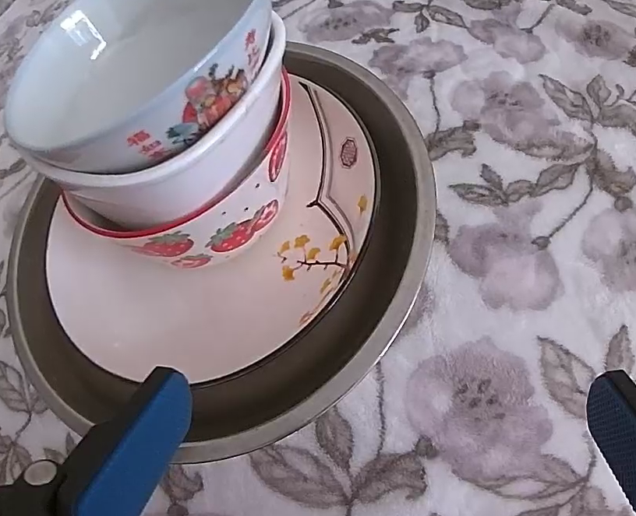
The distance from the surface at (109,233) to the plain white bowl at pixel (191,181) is 2 inches.
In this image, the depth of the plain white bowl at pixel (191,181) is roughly 6 inches.
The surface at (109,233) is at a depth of 7 inches.
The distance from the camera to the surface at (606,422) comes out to 4 inches.
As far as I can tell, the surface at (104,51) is 7 inches from the camera.
